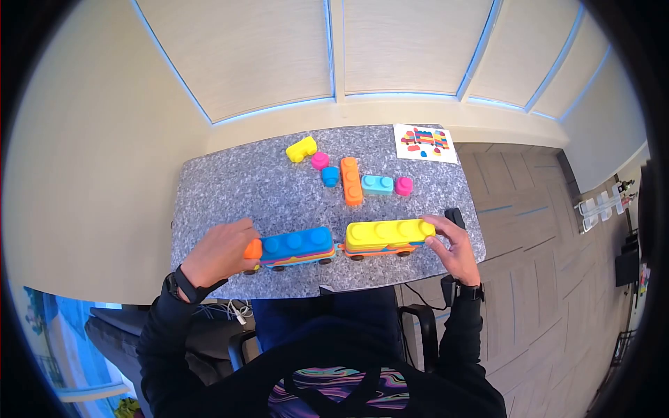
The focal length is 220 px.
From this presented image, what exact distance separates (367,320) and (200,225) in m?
0.580

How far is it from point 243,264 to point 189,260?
0.333 feet

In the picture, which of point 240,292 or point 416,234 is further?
point 240,292

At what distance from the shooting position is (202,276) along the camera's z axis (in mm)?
269

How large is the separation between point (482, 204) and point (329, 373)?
1583mm

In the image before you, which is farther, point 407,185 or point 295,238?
point 407,185

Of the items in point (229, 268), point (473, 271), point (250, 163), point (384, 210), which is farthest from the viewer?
point (250, 163)

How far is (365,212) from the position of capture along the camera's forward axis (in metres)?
0.576

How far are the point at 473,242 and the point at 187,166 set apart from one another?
1.007m

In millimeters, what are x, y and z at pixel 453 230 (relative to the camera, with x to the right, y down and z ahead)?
(233, 30, 354)

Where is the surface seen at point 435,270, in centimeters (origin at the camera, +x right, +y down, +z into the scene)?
(28.7, 15.2, 51.7)

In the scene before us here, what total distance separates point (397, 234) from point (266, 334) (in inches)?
19.25

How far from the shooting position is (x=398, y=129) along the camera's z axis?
651 millimetres

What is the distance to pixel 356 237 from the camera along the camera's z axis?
1.279 feet

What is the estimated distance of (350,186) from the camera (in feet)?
1.830

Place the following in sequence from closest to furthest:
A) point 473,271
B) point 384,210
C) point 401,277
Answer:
point 473,271 → point 401,277 → point 384,210

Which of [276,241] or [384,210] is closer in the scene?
[276,241]

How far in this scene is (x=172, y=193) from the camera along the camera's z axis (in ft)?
2.639

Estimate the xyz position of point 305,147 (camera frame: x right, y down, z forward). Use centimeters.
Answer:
(-7.1, -19.9, 61.1)

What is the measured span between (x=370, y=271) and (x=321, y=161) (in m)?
0.324

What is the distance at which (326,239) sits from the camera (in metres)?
0.392

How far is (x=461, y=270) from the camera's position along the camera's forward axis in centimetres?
35.2

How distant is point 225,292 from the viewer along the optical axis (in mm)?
530
